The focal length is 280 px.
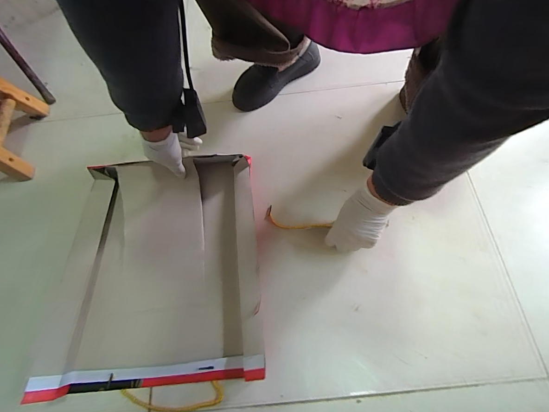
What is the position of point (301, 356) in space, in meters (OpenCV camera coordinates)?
(0.043, 0.235, 0.441)

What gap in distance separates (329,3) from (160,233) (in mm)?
471

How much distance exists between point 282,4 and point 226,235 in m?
0.384

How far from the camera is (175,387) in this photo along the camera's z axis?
1.468ft

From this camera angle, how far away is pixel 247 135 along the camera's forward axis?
63.5 cm

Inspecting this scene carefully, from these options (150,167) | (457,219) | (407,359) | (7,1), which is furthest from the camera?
(7,1)

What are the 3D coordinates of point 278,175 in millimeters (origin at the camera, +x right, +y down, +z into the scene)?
(10, -67, 599)

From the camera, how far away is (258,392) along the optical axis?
0.428 meters

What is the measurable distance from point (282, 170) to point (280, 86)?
0.201 metres

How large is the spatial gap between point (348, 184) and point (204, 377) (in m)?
0.410

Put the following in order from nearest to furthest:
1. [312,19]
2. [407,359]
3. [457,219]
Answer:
1. [312,19]
2. [407,359]
3. [457,219]

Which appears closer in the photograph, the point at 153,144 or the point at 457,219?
the point at 153,144

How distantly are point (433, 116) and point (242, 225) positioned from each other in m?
0.355

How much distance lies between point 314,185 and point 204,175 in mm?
221

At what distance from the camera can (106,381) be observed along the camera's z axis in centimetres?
45.1

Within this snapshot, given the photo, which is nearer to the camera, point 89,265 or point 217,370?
point 217,370

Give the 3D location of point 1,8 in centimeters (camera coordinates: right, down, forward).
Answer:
(-82.1, -59.6, 86.7)

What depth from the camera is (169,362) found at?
0.447m

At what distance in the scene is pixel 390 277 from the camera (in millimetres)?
472

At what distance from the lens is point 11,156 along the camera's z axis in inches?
23.71

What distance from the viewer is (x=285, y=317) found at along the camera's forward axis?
0.467 m

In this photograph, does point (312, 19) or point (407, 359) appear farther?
point (407, 359)

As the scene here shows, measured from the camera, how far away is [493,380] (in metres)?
0.401
